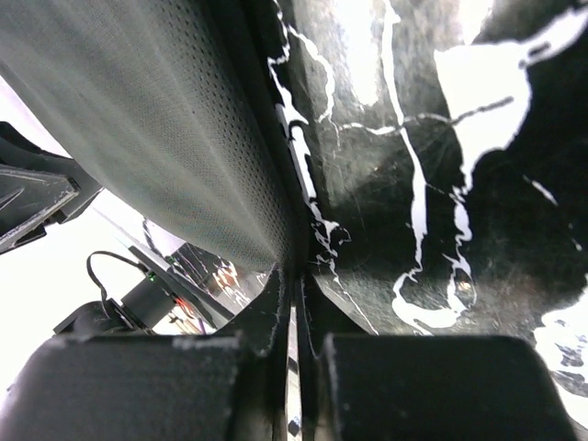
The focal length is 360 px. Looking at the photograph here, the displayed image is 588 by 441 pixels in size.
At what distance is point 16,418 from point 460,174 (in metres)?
0.070

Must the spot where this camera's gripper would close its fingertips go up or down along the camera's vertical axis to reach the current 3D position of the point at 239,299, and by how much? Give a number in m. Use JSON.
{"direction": "down", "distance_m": 0.041}

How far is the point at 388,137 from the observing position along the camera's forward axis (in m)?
0.072

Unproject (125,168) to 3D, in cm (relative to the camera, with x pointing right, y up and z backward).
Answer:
(-9.3, 3.0, -19.3)

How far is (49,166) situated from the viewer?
0.291 m

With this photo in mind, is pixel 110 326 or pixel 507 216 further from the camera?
pixel 110 326

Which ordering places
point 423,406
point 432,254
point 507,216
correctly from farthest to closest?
point 432,254, point 507,216, point 423,406

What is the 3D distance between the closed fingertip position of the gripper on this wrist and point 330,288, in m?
0.017

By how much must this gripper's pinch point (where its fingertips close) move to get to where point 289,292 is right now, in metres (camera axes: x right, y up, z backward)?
(-0.001, -0.002, 0.038)

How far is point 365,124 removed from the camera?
2.91 inches

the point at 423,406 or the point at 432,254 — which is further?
the point at 432,254

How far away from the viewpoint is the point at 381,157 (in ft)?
0.253

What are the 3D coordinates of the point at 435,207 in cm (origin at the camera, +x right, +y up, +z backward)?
(2.9, 0.4, -7.6)

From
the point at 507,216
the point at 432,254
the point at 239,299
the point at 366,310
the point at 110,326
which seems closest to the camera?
the point at 507,216

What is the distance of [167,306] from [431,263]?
1.601ft

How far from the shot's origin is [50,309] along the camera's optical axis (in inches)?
28.34

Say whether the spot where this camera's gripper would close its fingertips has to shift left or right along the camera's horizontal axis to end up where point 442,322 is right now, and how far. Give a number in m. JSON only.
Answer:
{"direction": "right", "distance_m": 0.044}

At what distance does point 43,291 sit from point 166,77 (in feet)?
2.553

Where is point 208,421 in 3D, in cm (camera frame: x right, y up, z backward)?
(-0.7, -1.6, -2.9)

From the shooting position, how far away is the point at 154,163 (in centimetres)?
15.9

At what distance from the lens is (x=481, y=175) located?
0.063 m

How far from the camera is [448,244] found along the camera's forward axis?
8.1cm

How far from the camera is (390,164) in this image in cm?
7.7

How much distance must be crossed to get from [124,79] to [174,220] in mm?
87

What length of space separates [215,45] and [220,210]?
0.081 meters

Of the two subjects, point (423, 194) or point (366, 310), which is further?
point (366, 310)

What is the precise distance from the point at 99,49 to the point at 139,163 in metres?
0.062
